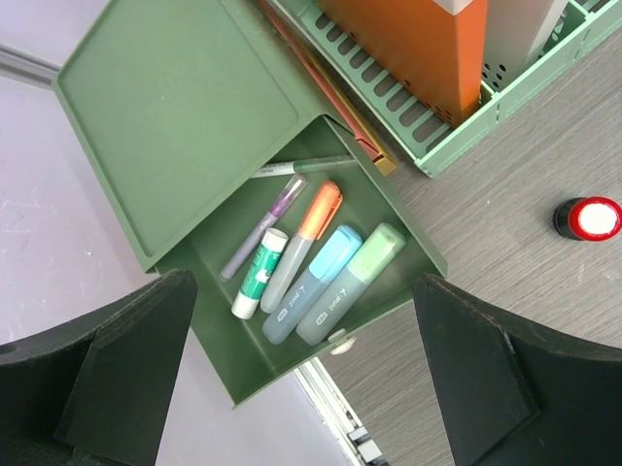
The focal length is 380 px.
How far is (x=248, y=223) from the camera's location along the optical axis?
33.5cm

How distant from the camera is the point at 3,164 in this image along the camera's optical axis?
405 mm

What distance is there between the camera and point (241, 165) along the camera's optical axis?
0.257 meters

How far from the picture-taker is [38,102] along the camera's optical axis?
0.509 m

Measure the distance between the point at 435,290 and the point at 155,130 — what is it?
9.85 inches

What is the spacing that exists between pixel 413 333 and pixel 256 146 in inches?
11.25

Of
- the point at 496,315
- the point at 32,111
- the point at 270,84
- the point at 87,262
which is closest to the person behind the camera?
the point at 496,315

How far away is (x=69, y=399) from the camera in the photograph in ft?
0.237

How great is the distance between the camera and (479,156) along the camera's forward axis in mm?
395

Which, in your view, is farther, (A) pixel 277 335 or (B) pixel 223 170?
(A) pixel 277 335

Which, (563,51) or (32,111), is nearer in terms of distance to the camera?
(563,51)

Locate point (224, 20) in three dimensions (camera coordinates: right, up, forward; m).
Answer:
(-0.060, 0.147, 0.259)

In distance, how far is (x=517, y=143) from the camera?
0.379 m

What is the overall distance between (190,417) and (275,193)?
0.243 m

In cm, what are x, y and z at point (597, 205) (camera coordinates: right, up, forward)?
(22.0, 2.3, 29.1)

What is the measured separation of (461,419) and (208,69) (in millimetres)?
260

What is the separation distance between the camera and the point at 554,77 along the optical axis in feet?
1.165
